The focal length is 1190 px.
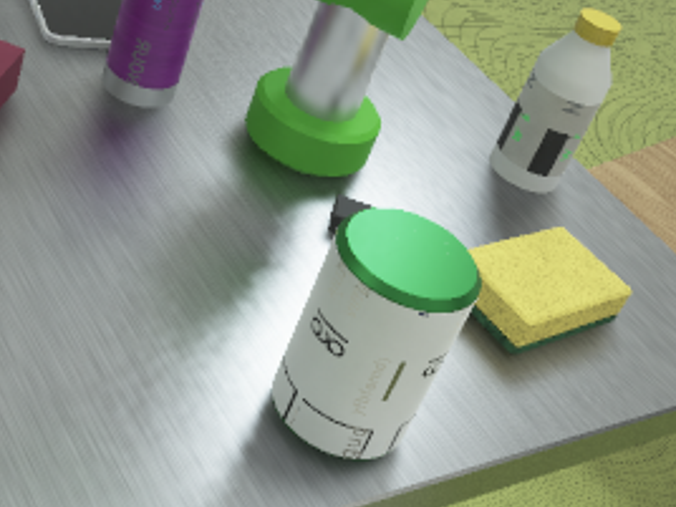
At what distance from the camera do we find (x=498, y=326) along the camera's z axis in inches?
28.29

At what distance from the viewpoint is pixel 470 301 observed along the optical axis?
1.820ft

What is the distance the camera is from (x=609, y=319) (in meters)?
0.772

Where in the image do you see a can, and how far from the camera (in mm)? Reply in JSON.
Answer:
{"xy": [374, 331], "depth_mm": 548}

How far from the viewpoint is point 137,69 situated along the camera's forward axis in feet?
2.533

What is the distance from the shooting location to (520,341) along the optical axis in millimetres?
709

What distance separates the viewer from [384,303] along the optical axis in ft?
1.769

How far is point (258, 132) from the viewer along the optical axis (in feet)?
2.597
